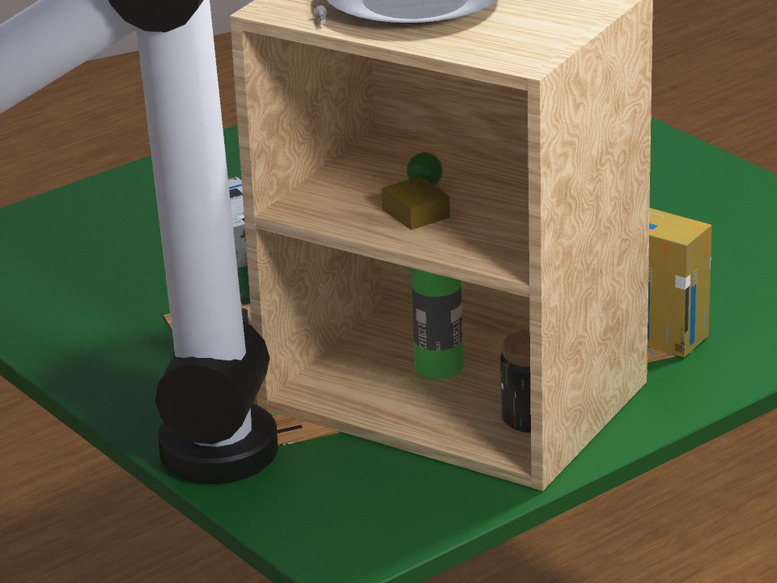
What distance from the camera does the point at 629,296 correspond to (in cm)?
303.1

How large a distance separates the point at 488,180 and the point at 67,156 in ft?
9.47

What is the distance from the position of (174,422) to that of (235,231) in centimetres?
51.2

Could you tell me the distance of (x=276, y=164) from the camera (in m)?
3.00

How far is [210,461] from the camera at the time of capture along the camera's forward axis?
2958 mm

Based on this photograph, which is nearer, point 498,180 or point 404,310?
point 498,180

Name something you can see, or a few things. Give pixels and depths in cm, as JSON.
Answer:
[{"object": "bottle", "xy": [437, 325], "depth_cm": 309.9}, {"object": "block", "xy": [415, 202], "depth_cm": 293.9}]

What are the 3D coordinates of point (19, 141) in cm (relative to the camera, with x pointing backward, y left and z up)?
(-588.0, 84.9, 34.5)

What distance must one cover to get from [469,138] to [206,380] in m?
0.47

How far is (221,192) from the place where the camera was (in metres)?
2.84

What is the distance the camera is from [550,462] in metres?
2.94

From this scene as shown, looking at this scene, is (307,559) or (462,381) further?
(462,381)

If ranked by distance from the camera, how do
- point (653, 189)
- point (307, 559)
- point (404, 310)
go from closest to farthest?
point (307, 559)
point (404, 310)
point (653, 189)

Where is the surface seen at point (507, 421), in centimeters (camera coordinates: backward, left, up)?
(-302.4, -14.0, -15.4)

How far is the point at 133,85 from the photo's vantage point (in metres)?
6.13

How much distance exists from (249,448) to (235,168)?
81.5cm

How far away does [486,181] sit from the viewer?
119.78 inches

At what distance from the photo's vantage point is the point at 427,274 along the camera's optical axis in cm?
306.9
